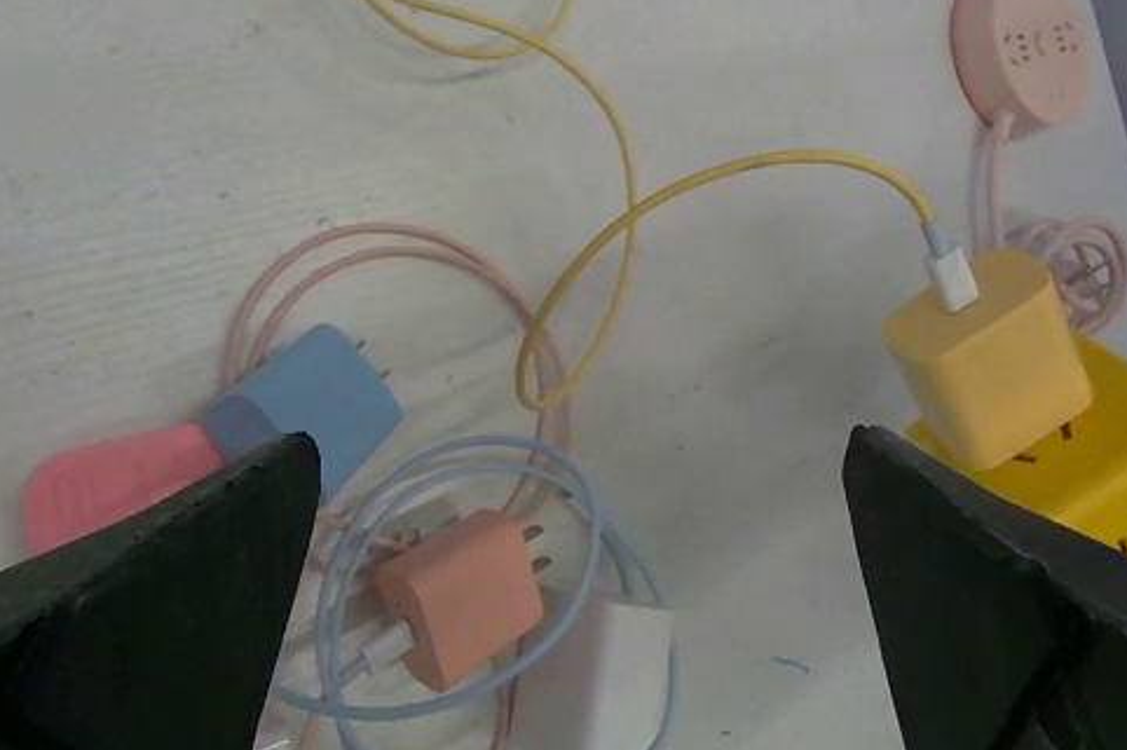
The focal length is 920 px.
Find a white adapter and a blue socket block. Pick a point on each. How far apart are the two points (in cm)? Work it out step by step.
White adapter: pixel (589, 704), depth ≈ 28.9 cm
Blue socket block: pixel (319, 387), depth ≈ 27.3 cm
Offset in the image plane ≈ 13.0 cm
Depth offset = 28.9 - 27.3 = 1.6 cm
Straight-line distance = √(offset in the image plane² + depth offset²) = √(13.0² + 1.6²) = 13.1 cm
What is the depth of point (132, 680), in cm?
9.0
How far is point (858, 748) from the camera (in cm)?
42.6
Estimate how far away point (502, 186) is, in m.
0.35
